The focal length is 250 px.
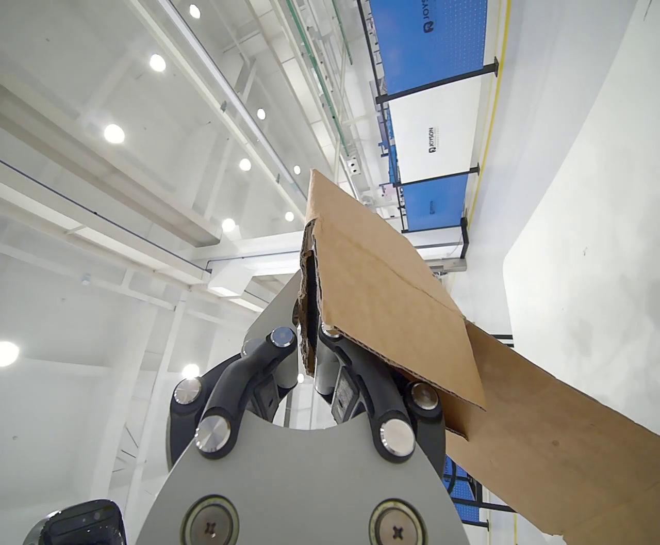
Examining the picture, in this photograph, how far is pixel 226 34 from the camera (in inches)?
132.35

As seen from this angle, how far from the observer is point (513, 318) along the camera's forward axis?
56.7 cm

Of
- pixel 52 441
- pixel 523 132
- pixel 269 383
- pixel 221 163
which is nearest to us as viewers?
pixel 269 383

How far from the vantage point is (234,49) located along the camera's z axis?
3533mm

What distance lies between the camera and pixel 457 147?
113.40 inches

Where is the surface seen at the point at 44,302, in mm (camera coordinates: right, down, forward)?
(-2662, 345, 2322)

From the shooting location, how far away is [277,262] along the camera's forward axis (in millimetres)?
3046

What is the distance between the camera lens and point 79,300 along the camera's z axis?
2.56 m

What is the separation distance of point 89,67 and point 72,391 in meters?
3.37

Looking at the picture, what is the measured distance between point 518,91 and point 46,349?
4.92 meters

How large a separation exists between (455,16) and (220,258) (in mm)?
3622

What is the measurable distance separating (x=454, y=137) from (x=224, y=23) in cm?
352.5

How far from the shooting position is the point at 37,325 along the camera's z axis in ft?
7.42

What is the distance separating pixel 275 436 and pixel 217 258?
364.0 centimetres

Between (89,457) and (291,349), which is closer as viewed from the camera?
(291,349)

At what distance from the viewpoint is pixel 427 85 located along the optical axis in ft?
7.79

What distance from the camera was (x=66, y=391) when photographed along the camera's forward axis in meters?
2.32

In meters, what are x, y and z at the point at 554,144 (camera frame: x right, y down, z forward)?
(1.619, -0.827, 1.468)

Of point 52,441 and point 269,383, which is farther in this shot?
point 52,441

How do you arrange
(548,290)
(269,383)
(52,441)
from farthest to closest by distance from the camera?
(52,441)
(548,290)
(269,383)

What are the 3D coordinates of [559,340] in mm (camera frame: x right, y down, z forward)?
(399, 117, 361)

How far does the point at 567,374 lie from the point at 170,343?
365.2cm
